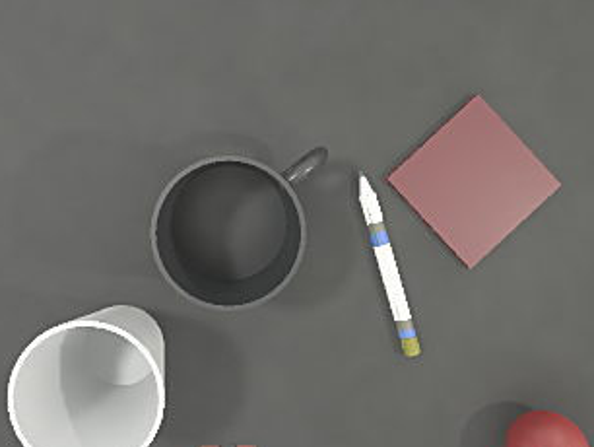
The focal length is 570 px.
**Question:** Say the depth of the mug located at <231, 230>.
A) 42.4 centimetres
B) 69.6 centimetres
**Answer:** A) 42.4 centimetres

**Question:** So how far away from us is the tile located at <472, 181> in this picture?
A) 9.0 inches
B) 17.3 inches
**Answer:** B) 17.3 inches

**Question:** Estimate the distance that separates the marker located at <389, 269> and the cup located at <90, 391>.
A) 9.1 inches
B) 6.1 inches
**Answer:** A) 9.1 inches

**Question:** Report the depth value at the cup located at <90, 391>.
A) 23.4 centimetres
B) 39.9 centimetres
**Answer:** B) 39.9 centimetres

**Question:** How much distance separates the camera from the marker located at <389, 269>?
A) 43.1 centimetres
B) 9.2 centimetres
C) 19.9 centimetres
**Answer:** A) 43.1 centimetres

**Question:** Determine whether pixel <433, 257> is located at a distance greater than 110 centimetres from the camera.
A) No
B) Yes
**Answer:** A) No

